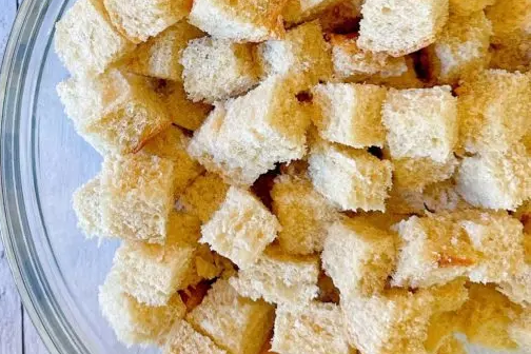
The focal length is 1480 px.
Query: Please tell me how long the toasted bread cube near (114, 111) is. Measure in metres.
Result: 0.04 meters
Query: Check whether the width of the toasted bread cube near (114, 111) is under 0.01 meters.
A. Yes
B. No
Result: B. No
